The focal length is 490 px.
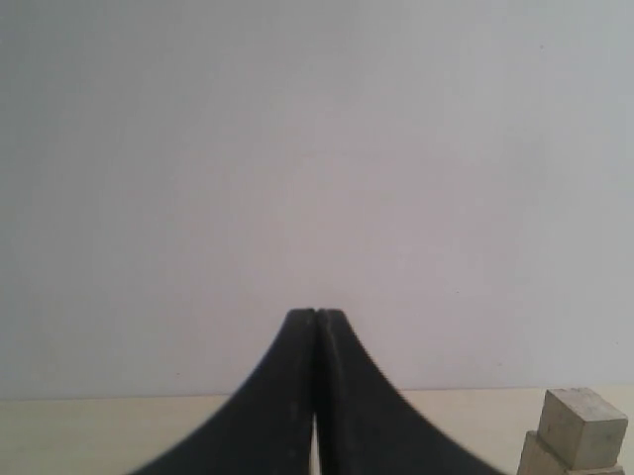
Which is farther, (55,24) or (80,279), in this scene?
(80,279)

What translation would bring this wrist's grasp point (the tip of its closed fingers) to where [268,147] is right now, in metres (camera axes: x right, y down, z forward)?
(-0.062, -0.120, 0.517)

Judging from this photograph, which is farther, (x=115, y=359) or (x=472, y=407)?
(x=472, y=407)

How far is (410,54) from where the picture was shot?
2.095 feet

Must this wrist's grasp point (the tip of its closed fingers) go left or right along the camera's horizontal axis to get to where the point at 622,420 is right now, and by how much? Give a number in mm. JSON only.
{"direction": "right", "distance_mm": 211}

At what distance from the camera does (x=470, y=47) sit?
2.128 ft

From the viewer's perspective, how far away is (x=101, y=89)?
0.591m

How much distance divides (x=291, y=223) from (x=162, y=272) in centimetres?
18.3

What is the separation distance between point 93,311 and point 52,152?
0.210 meters

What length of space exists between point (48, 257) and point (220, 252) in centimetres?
21.3

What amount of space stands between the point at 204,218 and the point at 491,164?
0.405 meters

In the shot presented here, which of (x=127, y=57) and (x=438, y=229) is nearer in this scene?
(x=127, y=57)

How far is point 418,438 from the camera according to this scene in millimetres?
67

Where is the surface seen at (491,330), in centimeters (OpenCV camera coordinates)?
(27.1, 17.6, 75.3)

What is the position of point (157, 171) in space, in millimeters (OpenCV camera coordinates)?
(-201, -56, 622)

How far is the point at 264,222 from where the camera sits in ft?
2.156

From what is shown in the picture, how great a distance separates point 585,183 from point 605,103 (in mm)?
115

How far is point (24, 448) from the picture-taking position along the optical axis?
561 mm

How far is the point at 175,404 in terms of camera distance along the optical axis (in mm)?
669

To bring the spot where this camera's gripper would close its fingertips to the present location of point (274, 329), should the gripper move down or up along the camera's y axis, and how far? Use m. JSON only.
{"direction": "down", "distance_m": 0.128}

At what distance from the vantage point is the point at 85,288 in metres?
0.639

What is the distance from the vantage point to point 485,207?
704 mm

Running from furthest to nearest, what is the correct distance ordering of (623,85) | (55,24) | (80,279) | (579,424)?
(623,85) > (80,279) > (55,24) > (579,424)

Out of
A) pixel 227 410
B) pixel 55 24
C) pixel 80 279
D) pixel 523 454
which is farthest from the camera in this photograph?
pixel 80 279

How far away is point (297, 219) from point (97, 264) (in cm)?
26.6

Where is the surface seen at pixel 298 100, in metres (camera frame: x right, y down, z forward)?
(-0.021, -0.149, 0.629)

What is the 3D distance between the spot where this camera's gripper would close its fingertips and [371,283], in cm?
59.0
